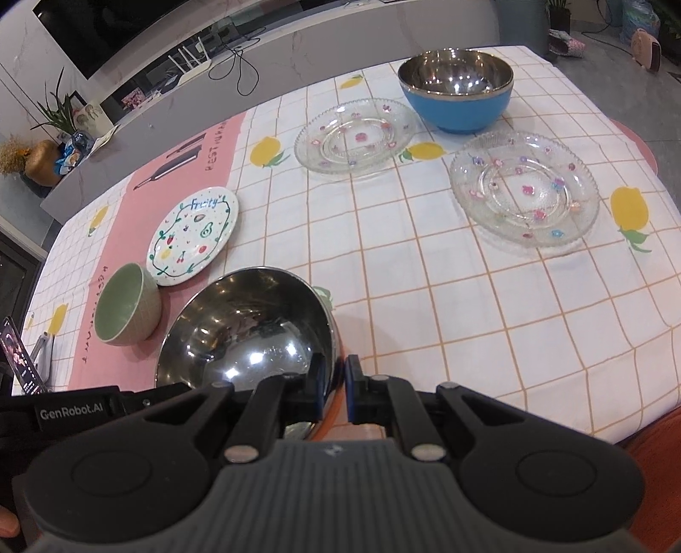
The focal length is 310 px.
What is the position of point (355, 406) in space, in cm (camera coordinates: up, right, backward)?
(-3.6, 0.6, -9.2)

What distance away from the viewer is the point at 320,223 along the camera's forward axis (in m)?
0.316

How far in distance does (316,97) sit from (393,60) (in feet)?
3.795

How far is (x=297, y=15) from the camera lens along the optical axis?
1206 mm

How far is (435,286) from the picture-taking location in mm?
246

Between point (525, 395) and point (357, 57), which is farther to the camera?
point (357, 57)

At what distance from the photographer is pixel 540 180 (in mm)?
253

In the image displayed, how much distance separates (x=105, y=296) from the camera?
0.319 m

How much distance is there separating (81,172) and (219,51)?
3.919ft

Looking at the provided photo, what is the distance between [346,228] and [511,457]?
27.0 centimetres

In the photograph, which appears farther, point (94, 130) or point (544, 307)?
point (94, 130)

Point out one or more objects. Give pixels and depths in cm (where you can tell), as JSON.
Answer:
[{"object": "green bowl", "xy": [125, 304], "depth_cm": 33.5}, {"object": "tablecloth", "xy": [425, 276], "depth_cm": 25.3}, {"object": "blue steel-lined bowl", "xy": [458, 90]}, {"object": "stand", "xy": [44, 358]}, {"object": "grey counter", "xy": [273, 56], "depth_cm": 118.3}]

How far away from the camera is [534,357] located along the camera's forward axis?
19.3 centimetres

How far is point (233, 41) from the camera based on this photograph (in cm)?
125.3

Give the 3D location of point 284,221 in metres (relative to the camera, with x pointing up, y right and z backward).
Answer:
(0.069, -0.054, -0.334)

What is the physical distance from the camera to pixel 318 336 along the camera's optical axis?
17.8 centimetres

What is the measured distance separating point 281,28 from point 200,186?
1.377m

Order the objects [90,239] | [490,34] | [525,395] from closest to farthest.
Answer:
[525,395] < [90,239] < [490,34]
